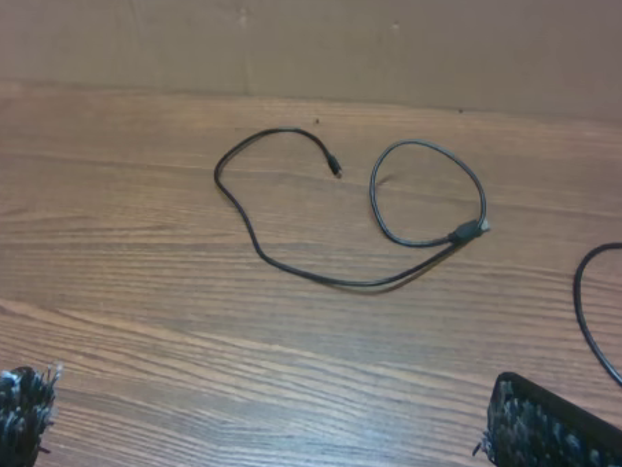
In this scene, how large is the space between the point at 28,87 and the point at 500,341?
2.468ft

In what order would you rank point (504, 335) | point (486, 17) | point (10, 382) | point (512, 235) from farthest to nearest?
point (486, 17) → point (512, 235) → point (504, 335) → point (10, 382)

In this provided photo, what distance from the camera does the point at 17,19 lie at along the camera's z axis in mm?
605

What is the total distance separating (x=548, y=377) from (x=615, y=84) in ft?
1.279

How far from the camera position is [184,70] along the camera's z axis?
0.635 m

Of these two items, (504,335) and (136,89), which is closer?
(504,335)

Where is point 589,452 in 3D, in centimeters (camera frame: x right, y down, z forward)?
(4.1, 3.2, 6.9)

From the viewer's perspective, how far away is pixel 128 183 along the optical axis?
0.537m

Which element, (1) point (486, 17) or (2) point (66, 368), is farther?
(1) point (486, 17)

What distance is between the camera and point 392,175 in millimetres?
545

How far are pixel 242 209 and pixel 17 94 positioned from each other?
1.500 feet

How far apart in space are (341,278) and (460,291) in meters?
0.115

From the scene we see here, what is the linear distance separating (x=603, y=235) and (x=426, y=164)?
19.8 centimetres

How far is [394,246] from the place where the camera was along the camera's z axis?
18.81 inches

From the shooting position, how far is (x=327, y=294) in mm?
441

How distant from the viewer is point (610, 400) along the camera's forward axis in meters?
0.381

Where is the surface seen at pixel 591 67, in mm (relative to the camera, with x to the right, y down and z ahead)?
(335, -199, 558)

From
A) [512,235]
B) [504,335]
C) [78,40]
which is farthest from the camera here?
[78,40]

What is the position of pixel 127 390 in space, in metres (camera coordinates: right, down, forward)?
(-0.161, 0.138, 0.378)

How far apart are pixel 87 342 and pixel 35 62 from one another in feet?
1.637

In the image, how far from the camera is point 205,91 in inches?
25.79

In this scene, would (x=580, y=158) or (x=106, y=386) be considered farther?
(x=580, y=158)

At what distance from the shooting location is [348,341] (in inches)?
16.14
